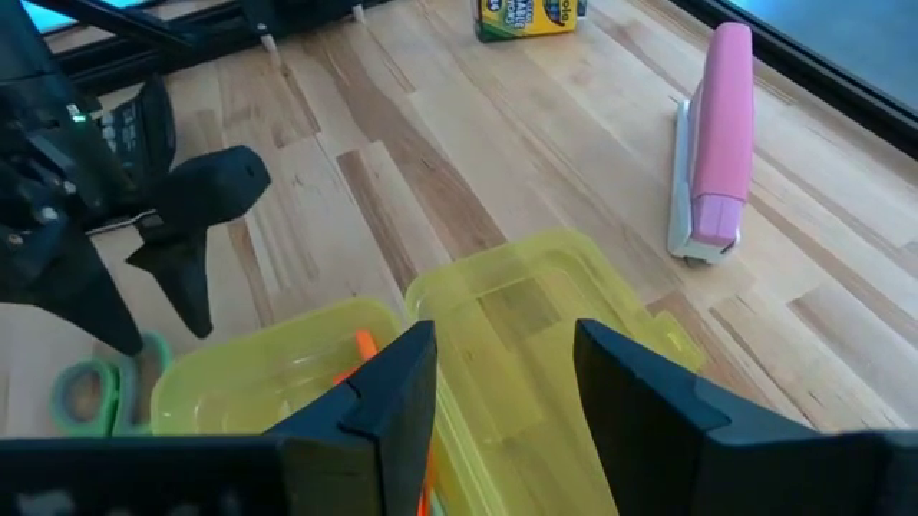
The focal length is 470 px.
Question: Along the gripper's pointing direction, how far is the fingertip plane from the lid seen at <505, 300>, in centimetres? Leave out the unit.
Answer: 19.9

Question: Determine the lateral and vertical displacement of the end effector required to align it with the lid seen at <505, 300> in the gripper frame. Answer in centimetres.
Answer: 1.5 to the right, 8.5 down

